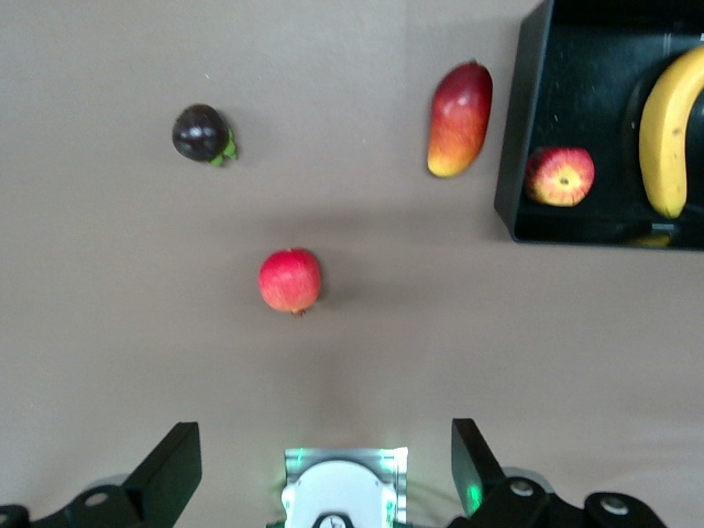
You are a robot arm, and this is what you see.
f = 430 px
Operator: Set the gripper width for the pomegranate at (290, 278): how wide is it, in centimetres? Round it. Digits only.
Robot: 8
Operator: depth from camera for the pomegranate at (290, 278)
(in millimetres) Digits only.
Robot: 502
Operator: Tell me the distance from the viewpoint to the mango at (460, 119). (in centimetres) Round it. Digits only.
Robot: 44
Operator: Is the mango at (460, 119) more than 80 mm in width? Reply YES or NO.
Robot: NO
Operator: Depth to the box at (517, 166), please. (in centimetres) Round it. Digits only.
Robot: 43
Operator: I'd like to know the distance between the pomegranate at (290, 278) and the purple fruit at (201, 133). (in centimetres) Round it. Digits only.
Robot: 19
